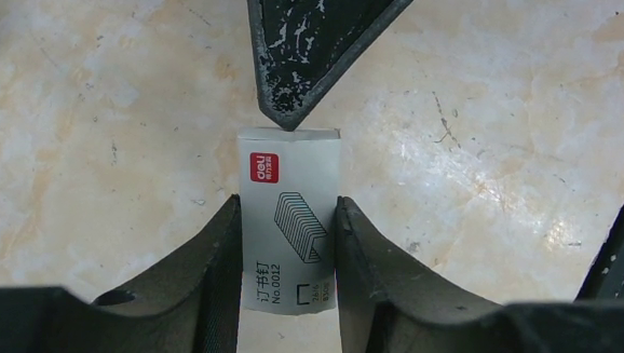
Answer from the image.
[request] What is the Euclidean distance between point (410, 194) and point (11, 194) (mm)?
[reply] 203
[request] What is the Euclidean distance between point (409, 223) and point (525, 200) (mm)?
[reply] 60
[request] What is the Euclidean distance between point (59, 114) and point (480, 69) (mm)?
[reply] 225
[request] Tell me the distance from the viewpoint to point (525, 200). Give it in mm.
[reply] 239
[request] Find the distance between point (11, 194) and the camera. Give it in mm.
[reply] 231
